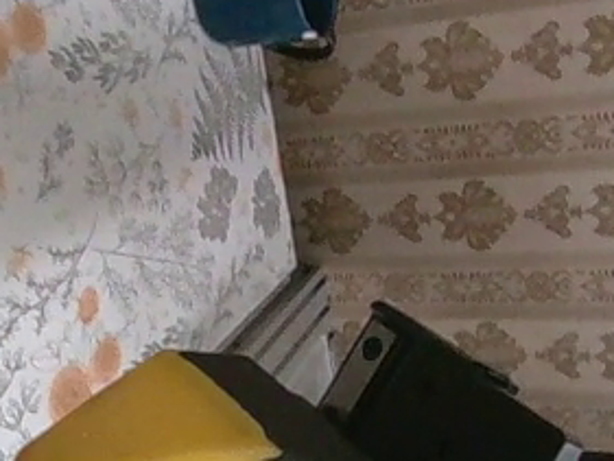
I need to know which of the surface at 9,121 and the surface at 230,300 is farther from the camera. The surface at 230,300 is further.
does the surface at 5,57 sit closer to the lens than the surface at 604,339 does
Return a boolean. True
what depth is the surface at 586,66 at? It's about 28.2 inches away.
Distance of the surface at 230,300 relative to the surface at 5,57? About 11.6 inches.
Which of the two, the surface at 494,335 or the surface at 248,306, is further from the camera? The more distant is the surface at 494,335.
